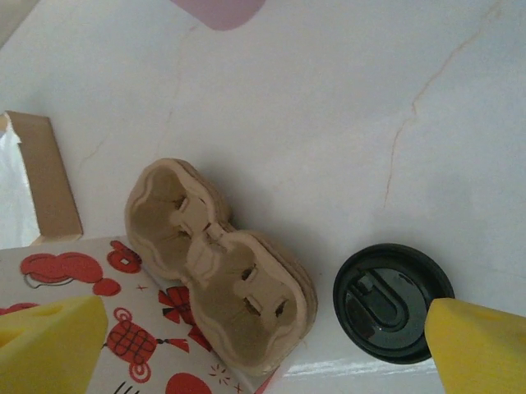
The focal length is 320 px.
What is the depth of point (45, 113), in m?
0.518
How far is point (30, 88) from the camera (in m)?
0.540
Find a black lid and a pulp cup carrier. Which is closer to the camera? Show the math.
Black lid: at (393, 302), depth ≈ 23.4 cm
Pulp cup carrier: at (218, 263), depth ≈ 28.2 cm
Depths: 23.4 < 28.2
Closer to the camera: black lid
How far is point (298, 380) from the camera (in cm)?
30.5
